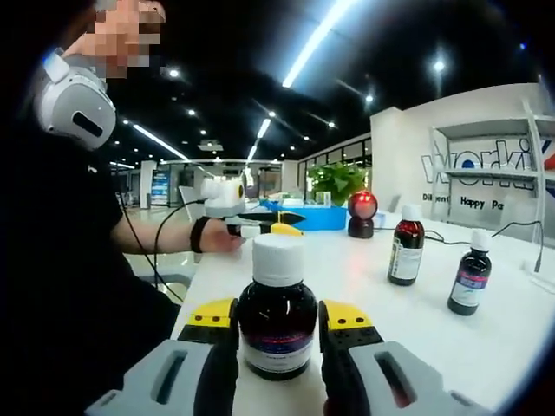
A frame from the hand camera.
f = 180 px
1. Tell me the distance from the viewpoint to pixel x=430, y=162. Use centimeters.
205 centimetres.
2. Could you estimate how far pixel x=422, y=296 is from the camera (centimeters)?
17 centimetres.
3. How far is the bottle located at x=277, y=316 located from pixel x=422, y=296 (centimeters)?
21 centimetres.
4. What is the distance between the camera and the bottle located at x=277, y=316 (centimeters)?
8 centimetres.
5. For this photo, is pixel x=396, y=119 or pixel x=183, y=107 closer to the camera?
Pixel x=396, y=119.
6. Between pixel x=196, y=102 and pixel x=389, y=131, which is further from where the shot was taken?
Pixel x=196, y=102.
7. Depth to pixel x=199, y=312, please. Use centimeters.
8 centimetres.
